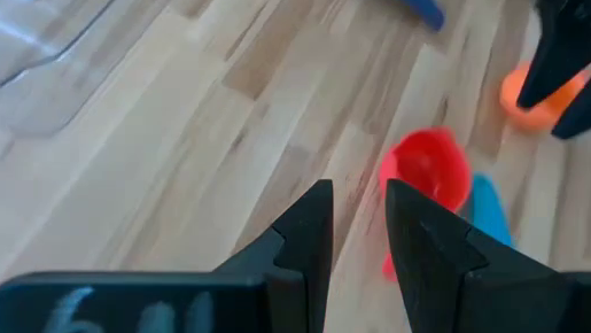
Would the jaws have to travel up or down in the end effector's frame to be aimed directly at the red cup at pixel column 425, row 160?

down

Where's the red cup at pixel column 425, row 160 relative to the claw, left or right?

right

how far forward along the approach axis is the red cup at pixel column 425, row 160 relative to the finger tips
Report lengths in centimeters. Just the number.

23.9

